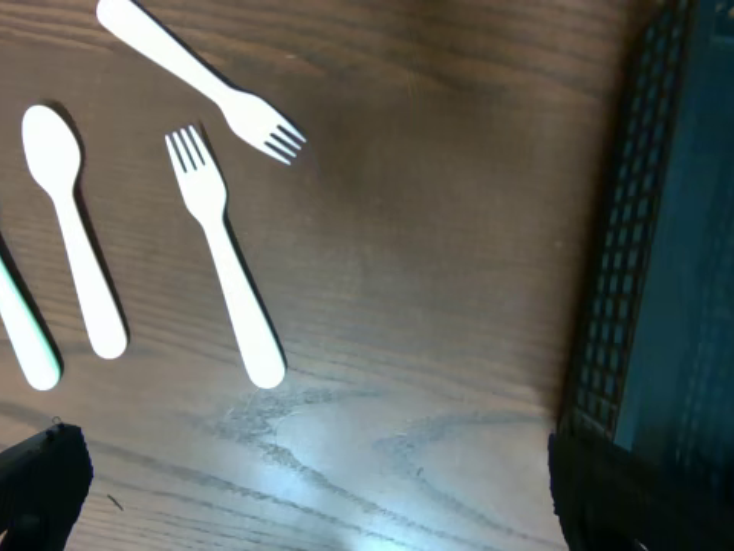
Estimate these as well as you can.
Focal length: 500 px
[request] Give me the side offset to the black basket located at (681, 380), measured from the fingertips. Tell me briefly.
[reply] Roughly 20.8 cm right.
[request] How far vertically does the white spoon located at (52, 150) sit from the gripper's forward line, in the gripper's own frame? Tell me briefly.
[reply] 0.6 cm up in the tool frame.
[request] Where does the white spoon located at (52, 150) sit laterally compared with the fingertips? Tell me briefly.
[reply] Should be 16.3 cm left.
